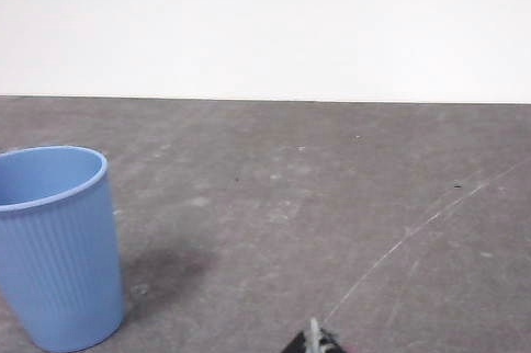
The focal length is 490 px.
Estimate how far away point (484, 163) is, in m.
0.525
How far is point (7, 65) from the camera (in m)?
0.741
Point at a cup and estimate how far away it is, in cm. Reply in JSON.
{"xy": [45, 247], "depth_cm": 25.5}
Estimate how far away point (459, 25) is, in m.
0.645
